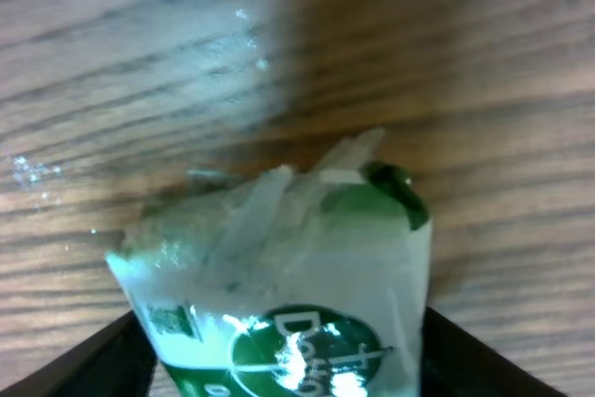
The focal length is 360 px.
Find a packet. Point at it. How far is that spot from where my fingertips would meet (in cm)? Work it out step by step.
Where the fingertips would meet: pixel (277, 328), depth ~ 9.5 cm
Packet: pixel (270, 269), depth ~ 6.1 cm
Forward = object depth - fingertip depth = 6.1 - 9.5 = -3.4 cm
Right of the fingertips ~ -0.1 cm
Down from the fingertips ~ -2.2 cm
Straight-line distance = sqrt(forward**2 + right**2 + down**2) = sqrt((-3.4)**2 + (-0.1)**2 + (-2.2)**2) = 4.1 cm
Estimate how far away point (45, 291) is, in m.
0.103
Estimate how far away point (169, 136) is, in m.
0.079
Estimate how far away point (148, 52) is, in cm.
7.1
